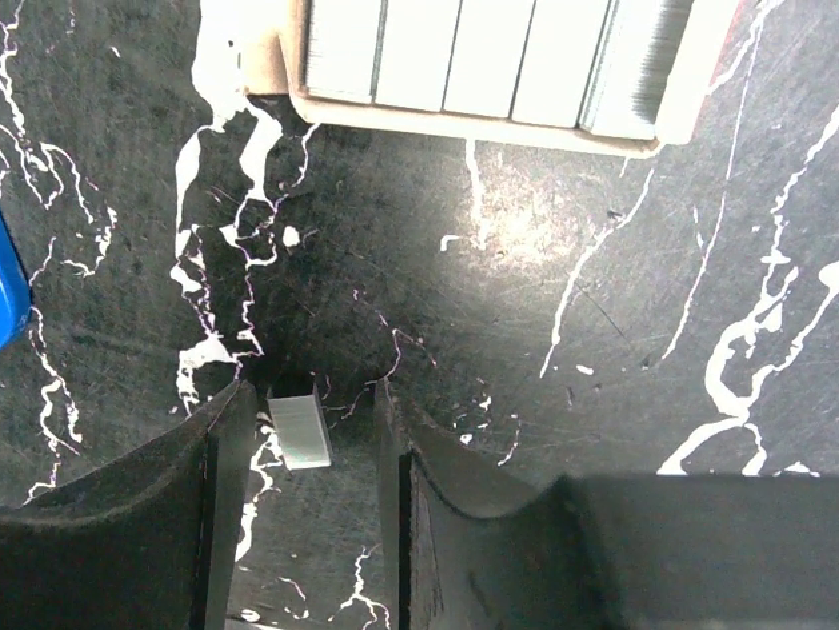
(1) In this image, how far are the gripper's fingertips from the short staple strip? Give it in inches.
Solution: 0.4 inches.
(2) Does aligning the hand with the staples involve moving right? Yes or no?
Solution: Yes.
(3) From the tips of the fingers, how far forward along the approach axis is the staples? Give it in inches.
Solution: 0.9 inches.
